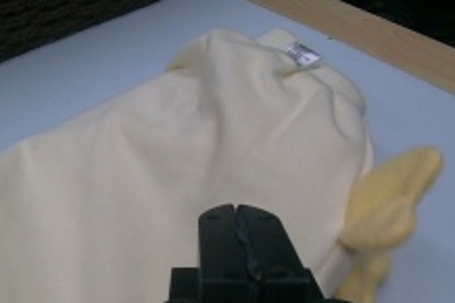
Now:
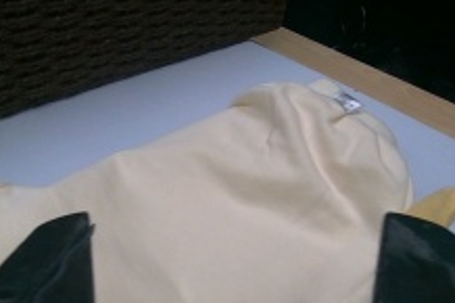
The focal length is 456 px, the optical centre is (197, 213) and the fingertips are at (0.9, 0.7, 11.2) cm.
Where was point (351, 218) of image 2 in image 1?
[292, 193]
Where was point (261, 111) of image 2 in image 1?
[197, 74]
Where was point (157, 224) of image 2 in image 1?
[61, 230]
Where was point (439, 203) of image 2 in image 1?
[411, 165]
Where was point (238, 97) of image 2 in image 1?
[175, 58]
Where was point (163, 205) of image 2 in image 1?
[72, 204]
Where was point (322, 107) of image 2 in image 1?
[269, 64]
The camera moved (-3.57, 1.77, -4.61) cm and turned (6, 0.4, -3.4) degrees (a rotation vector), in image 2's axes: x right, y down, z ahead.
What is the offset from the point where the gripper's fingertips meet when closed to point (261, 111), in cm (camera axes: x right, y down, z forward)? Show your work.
Match in image 1: (197, 74)
Lens distortion: small
With the camera's turn undone = (197, 74) rotated by (-6, -0.4, 3.4) degrees = (200, 125)
Parallax in x = 200 - 261 = -61 px
Pixels from centre = 200 - 197 = 3 px
Depth = (focal length * move right - pixels from centre * move ahead) / parallax = (456 * (-3.57) - 3 * (-4.61)) / (-61) = (-1627.92 - (-13.83)) / (-61) = -1614.09 / (-61) = 26.5 cm
Right of the camera = (x - centre x) * depth / focal length = (261 - 197) * 26.5 / 456 = 3.7 cm
Down from the camera = (y - centre y) * depth / focal length = (111 - 213) * 26.5 / 456 = -5.9 cm
Offset = (right, down, depth) - fingertips = (3.7, -5.9, 26.5) - (0.9, 0.7, 11.2) = (2.8, -6.6, 15.3) cm
Would closing now pinch that exact spot? no
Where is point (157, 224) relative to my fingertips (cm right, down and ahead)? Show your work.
Match in image 1: (61, 230)
Lens distortion: small
With the camera's turn undone = (61, 230) rotated by (-6, -0.4, 3.4) degrees = (54, 270)
Parallax in x = 54 - 157 = -103 px
Pixels from centre = 54 - 197 = -143 px
Depth = (focal length * move right - pixels from centre * move ahead) / parallax = (456 * (-3.57) - (-143) * (-4.61)) / (-103) = (-1627.92 - 659.23) / (-103) = -2287.15 / (-103) = 22.2 cm
Right of the camera = (x - centre x) * depth / focal length = (157 - 197) * 22.2 / 456 = -1.9 cm
Down from the camera = (y - centre y) * depth / focal length = (224 - 213) * 22.2 / 456 = 0.5 cm
Offset = (right, down, depth) - fingertips = (-1.9, 0.5, 22.2) - (0.9, 0.7, 11.2) = (-2.8, -0.2, 11.0) cm
Would closing now pinch that exact spot? no
